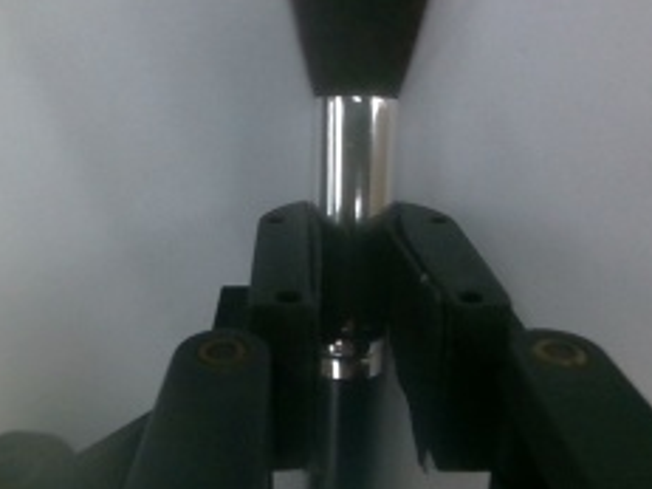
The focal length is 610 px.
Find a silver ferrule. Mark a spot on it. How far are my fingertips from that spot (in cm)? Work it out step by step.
Where the fingertips would meet: at (346, 263), depth: about 11.2 cm
Silver ferrule: at (354, 114), depth: about 8.4 cm
Ahead = object depth - fingertip depth = 8.4 - 11.2 = -2.8 cm
Right of the fingertips: about -0.1 cm
Down from the fingertips: about -2.2 cm
Straight-line distance = sqrt(ahead^2 + right^2 + down^2) = sqrt((-2.8)^2 + (-0.1)^2 + (-2.2)^2) = 3.6 cm
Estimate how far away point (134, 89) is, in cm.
11.4
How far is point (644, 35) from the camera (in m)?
0.099
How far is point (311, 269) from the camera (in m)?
0.079
